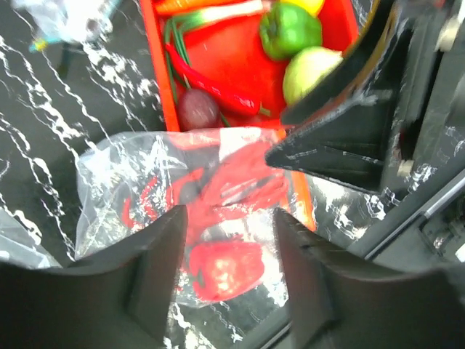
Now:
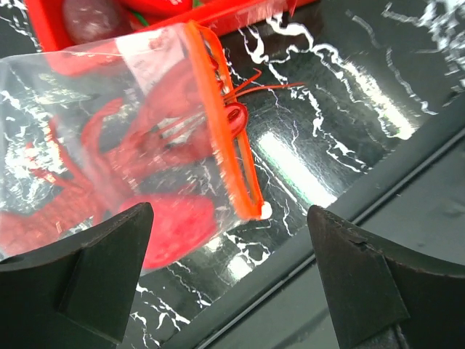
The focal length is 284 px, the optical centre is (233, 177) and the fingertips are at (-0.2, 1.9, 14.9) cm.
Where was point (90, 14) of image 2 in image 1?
[204, 109]
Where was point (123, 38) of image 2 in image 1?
[225, 129]
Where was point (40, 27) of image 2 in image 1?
[169, 112]
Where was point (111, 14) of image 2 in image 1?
[214, 110]
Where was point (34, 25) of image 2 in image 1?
[165, 110]
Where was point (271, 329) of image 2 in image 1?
out of view
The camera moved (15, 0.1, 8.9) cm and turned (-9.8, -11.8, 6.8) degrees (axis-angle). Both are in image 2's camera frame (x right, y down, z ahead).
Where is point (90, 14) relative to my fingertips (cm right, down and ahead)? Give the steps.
In image 1: (204, 109)
Lens distortion: small
With the camera's turn undone = (204, 109) rotated by (9.8, 11.8, -6.8) degrees = (251, 56)
Disparity in x = 251 - 90 = 161 px
Pixels from centre = 251 - 233 = 18 px
Depth = (focal length * move right - pixels from centre * move ahead) / disparity = (284 * 15 - 18 * 8.9) / 161 = (4260 - 160.2) / 161 = 4099.8 / 161 = 25.5 cm
Right of the camera ≈ -13.0 cm
Down from the camera ≈ -14.8 cm
From the fingertips = (right, down, depth) - fingertips = (-13.0, -14.8, 25.5) - (-0.2, 1.9, 14.9) = (-12.8, -16.7, 10.6) cm
Between the fingers? no
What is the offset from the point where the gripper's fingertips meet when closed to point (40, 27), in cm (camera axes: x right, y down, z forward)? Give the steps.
In image 1: (169, 112)
Lens distortion: small
With the camera's turn undone = (169, 112) rotated by (9.8, 11.8, -6.8) degrees = (216, 66)
Disparity in x = 216 - 40 = 176 px
Pixels from centre = 216 - 233 = -17 px
Depth = (focal length * move right - pixels from centre * move ahead) / disparity = (284 * 15 - (-17) * 8.9) / 176 = (4260 - (-151.3)) / 176 = 4411.3 / 176 = 25.1 cm
Right of the camera ≈ -17.3 cm
Down from the camera ≈ -13.4 cm
From the fingertips = (right, down, depth) - fingertips = (-17.3, -13.4, 25.1) - (-0.2, 1.9, 14.9) = (-17.1, -15.3, 10.2) cm
Between the fingers? no
